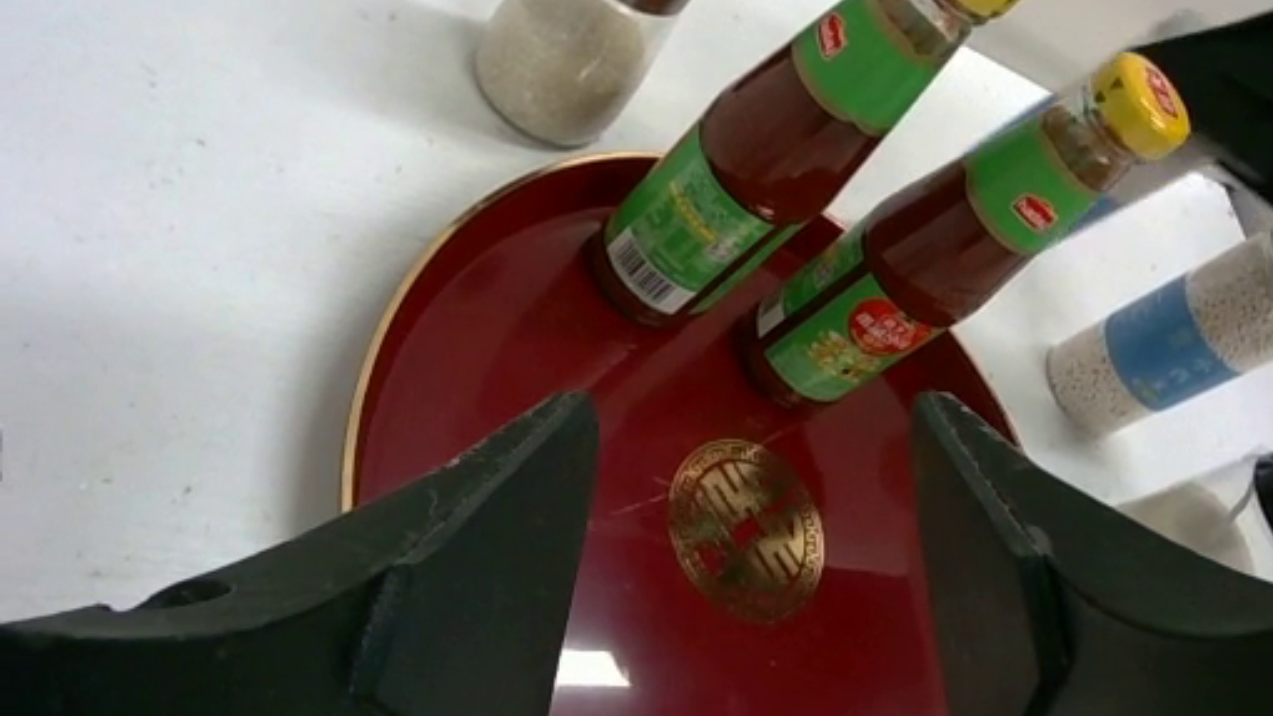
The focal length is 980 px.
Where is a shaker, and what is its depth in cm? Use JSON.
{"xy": [1176, 348], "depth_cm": 48.8}
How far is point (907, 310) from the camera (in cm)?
34.4
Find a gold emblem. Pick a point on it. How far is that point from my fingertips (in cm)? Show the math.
Where the fingertips would meet: at (749, 414), depth: about 14.9 cm
Gold emblem: at (745, 530), depth: about 36.2 cm
Ahead = object depth - fingertip depth = 36.2 - 14.9 = 21.3 cm
Right of the fingertips: about -0.8 cm
Down from the fingertips: about 6.7 cm
Total distance = sqrt(ahead^2 + right^2 + down^2) = sqrt(21.3^2 + (-0.8)^2 + 6.7^2) = 22.3 cm
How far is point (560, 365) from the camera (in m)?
0.347
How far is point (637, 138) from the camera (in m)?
0.431
